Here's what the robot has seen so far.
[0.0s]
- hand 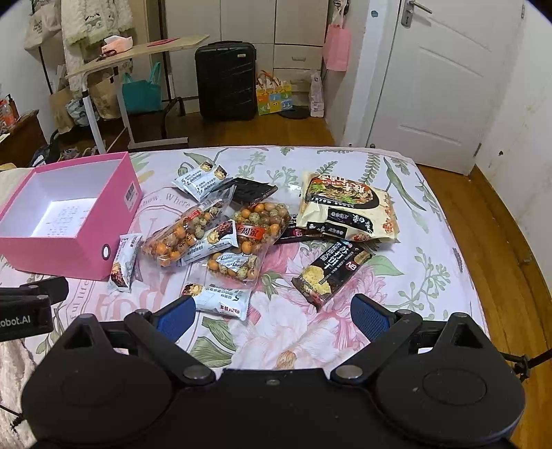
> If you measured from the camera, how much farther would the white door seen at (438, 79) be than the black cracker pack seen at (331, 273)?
about 589mm
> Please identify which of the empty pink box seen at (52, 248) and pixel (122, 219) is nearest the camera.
the empty pink box seen at (52, 248)
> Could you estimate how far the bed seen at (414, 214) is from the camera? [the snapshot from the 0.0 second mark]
about 440mm
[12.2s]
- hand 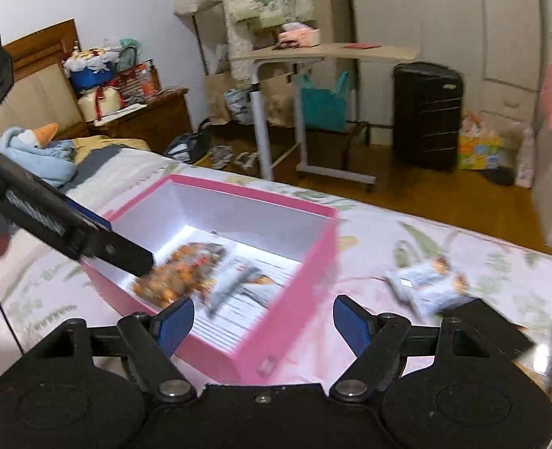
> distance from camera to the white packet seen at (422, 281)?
about 328mm
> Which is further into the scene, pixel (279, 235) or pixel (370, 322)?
pixel (279, 235)
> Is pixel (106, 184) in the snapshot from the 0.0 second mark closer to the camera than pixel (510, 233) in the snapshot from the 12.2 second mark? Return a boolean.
true
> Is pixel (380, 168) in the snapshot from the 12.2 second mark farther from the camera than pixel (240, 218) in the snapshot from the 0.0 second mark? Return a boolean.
true
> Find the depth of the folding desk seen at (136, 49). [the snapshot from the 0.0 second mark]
about 739mm
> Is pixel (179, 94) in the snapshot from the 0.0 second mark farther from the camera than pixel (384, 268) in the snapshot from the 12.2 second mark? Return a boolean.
true
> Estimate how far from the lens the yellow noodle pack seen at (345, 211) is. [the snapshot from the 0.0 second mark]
about 368mm
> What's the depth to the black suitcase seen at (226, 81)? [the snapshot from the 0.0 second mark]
about 1336mm
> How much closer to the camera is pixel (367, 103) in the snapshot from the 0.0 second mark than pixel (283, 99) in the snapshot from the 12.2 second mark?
322mm
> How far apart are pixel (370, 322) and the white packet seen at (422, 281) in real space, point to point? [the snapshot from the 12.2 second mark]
about 274mm
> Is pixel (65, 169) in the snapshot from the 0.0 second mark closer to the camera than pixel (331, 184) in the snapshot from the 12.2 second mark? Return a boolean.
true
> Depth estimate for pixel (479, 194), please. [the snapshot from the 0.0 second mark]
about 1289mm
